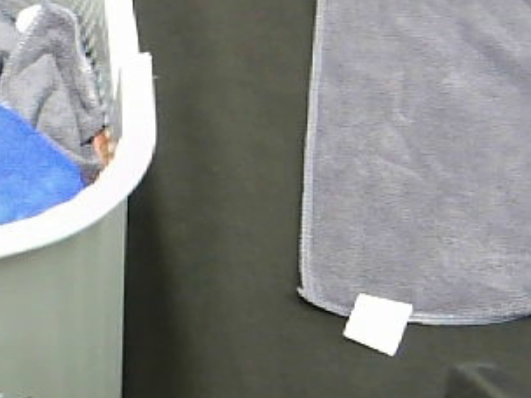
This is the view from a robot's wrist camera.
Operator: In three-dimensional space, how far apart are the small white tag at x=378, y=318 and the towel at x=517, y=117, in centimetres?
Robot: around 19 cm
Operator: what is distance of the towel at x=517, y=117 to the camera
[centimetres]
Robot: around 54 cm
Operator: Is the breadth of the small white tag at x=378, y=318 smaller than 1.2 cm?
Robot: no
Operator: which one closer to camera, the grey perforated basket or the small white tag at x=378, y=318?
Robot: the grey perforated basket
